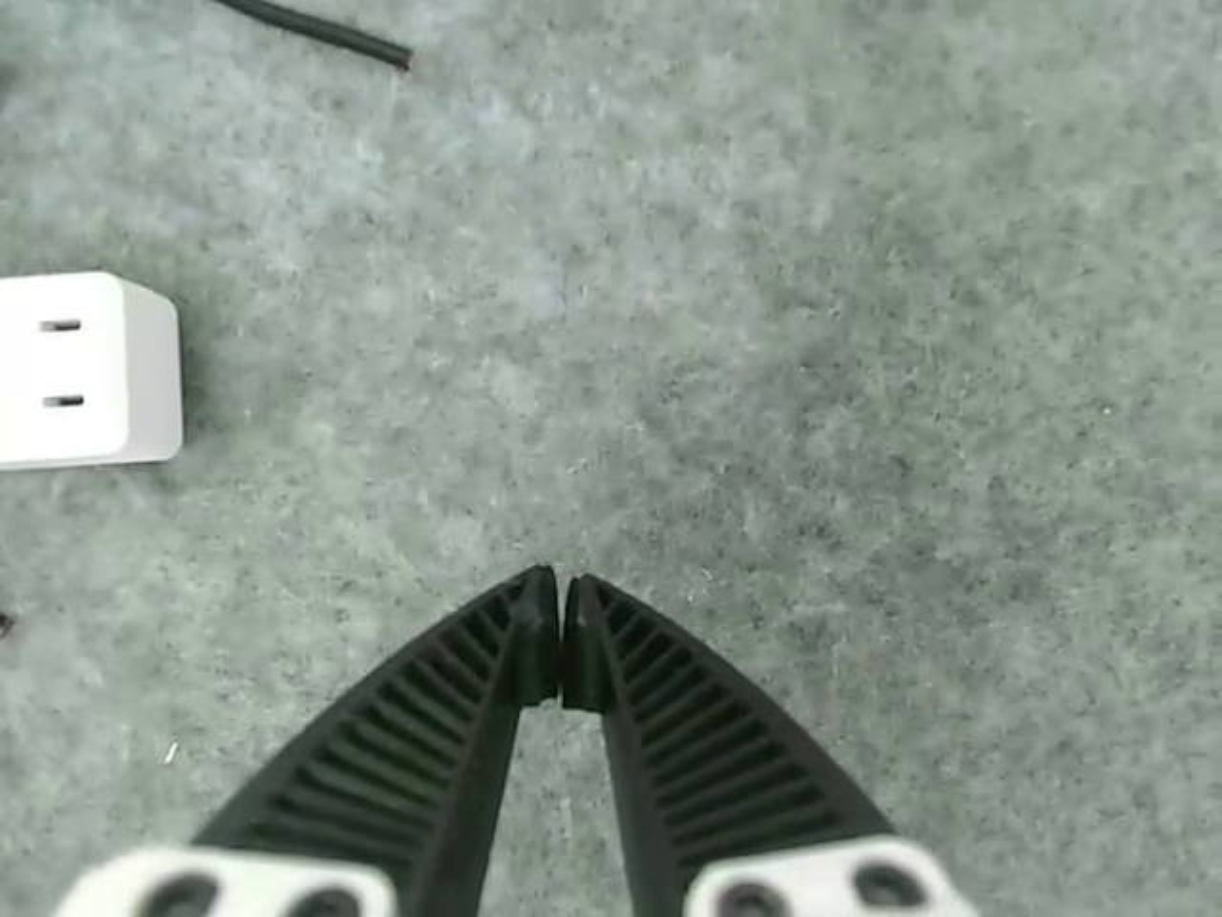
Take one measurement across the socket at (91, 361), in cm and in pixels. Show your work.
True span ≈ 3.1 cm
Edge pixels: (91, 272), (91, 465)
Span in pixels = 465 - 272 = 193 px
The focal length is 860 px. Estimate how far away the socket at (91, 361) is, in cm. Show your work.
Distance = focal length · true span / span in pixels = 860 · 3.1 / 193 = 13.8 cm
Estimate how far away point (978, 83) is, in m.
0.165
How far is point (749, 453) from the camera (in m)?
0.161
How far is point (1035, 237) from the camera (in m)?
0.164
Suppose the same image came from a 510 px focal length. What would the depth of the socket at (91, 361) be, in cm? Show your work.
Distance = focal length · true span / span in pixels = 510 · 3.1 / 193 = 8.2 cm
